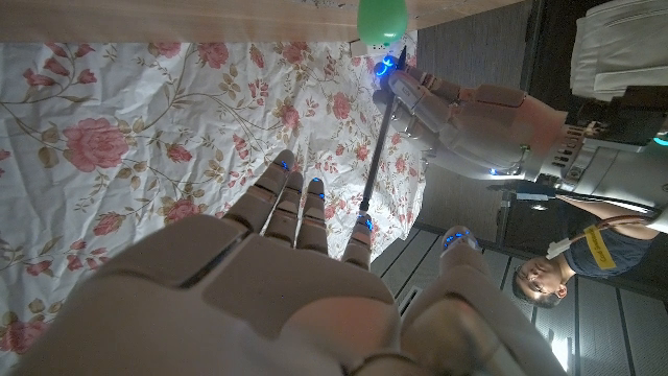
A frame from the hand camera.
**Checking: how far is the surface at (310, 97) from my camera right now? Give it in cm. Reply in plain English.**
67.1 centimetres.

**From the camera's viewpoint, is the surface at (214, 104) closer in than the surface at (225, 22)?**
no

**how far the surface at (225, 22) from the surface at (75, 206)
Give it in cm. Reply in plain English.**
approx 37.6 centimetres

